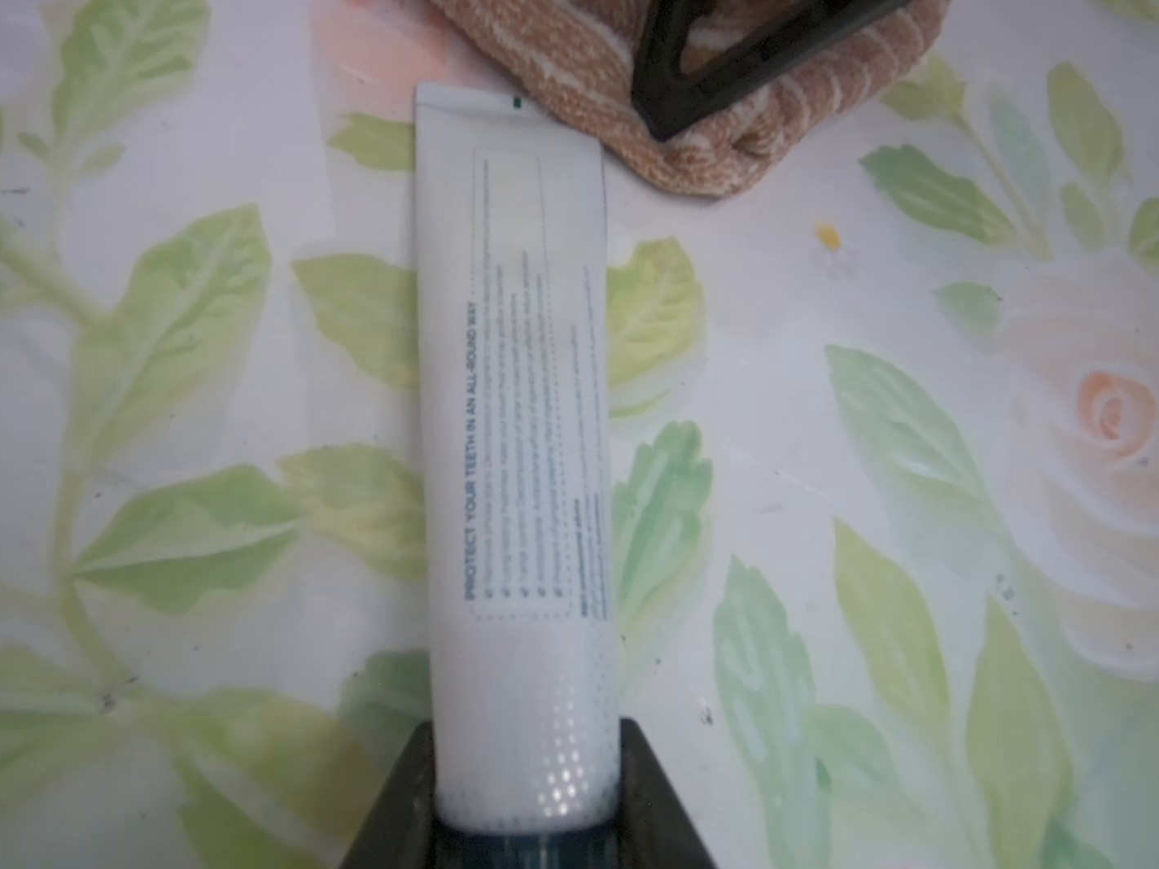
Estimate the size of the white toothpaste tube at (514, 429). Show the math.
True size ≈ 14.7 cm
Edges: (505, 98), (527, 830)
Size in the image = √((527 - 505)² + (830 - 98)²) = 732 px
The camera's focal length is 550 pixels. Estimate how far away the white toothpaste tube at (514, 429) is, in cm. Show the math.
Depth = focal length × true size / size in the image = 550 × 14.7 / 732 = 11.0 cm
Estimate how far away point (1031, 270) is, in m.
0.164
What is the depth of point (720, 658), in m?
0.111
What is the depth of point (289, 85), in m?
0.130
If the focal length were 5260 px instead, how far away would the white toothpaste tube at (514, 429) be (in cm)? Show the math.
Depth = focal length × true size / size in the image = 5260 × 14.7 / 732 = 105.6 cm
